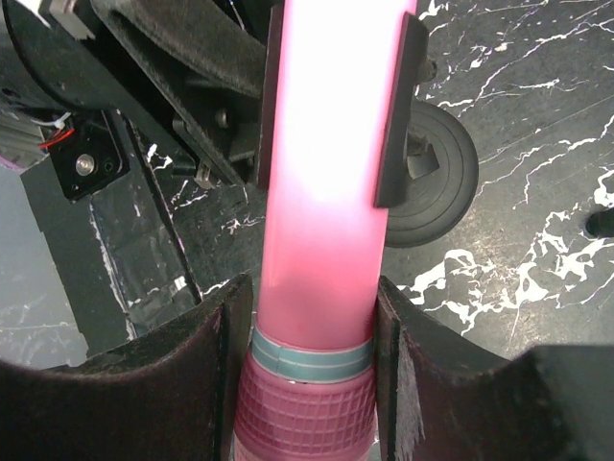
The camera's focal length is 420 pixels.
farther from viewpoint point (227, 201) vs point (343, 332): point (227, 201)
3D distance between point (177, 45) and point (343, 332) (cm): 8
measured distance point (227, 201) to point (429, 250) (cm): 17
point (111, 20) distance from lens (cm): 10
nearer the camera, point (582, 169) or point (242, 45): point (242, 45)
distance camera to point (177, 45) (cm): 10
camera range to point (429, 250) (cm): 31
